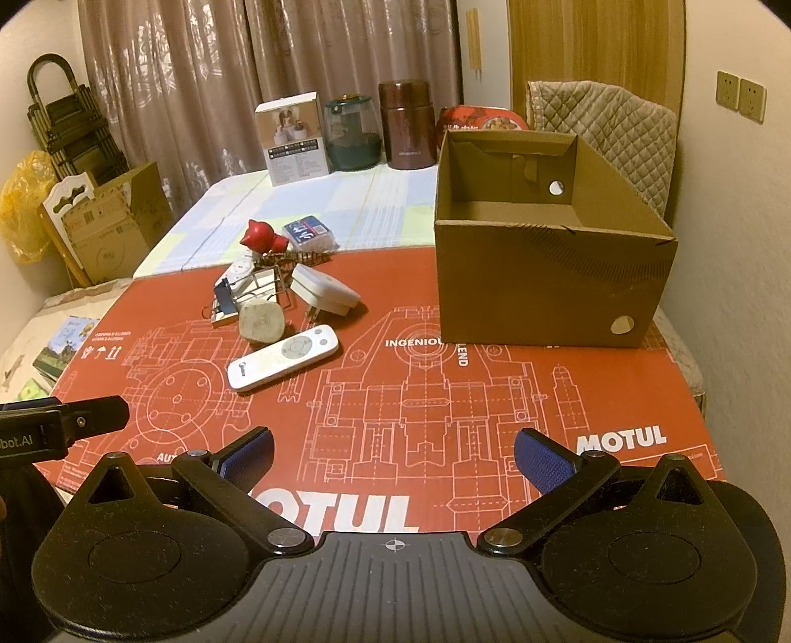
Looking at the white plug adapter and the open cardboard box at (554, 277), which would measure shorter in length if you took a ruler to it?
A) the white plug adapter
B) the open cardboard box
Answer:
A
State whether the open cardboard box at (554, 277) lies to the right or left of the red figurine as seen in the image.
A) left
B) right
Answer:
B
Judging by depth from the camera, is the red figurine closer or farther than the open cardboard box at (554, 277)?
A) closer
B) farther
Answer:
B
